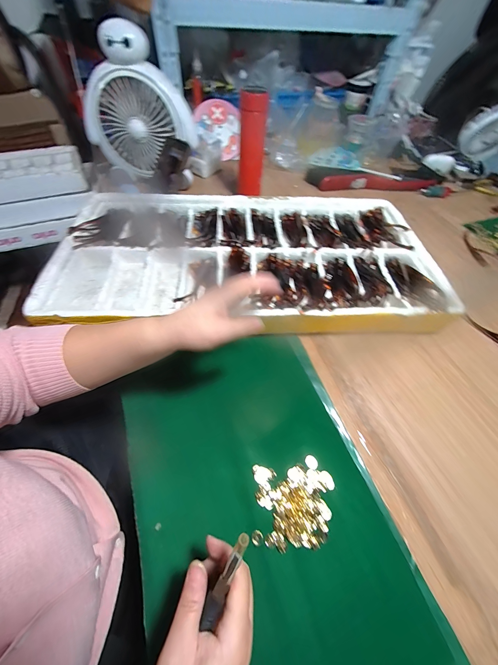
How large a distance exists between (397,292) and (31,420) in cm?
64.5

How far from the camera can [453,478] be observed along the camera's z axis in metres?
0.333

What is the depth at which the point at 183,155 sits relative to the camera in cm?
58.7

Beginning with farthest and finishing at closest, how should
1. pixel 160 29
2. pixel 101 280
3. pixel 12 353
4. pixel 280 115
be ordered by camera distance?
pixel 280 115, pixel 160 29, pixel 101 280, pixel 12 353

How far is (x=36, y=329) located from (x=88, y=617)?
28.3cm

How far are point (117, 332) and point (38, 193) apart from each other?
730 millimetres

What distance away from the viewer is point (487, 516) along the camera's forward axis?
0.310 m

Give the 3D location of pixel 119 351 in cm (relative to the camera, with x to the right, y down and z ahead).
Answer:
(-14.4, 2.1, 27.4)

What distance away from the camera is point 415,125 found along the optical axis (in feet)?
2.730

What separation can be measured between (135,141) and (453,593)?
0.982 metres

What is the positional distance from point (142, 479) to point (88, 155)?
1098mm

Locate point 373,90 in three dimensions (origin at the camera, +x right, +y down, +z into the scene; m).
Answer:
(0.474, -0.923, 0.944)

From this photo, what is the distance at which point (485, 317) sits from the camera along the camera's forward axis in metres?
0.497

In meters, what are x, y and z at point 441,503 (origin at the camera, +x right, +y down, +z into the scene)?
(0.245, 0.218, 0.314)

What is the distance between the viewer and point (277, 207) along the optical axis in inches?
23.24

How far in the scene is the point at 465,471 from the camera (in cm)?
33.6

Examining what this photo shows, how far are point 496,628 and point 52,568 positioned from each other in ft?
1.443

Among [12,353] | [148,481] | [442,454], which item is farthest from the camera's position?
[442,454]

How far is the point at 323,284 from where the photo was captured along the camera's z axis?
1.519ft

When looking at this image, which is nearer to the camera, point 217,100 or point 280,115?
point 217,100

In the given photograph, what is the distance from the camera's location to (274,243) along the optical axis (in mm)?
517

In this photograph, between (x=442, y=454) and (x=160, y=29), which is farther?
(x=160, y=29)

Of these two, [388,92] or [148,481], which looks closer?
[148,481]
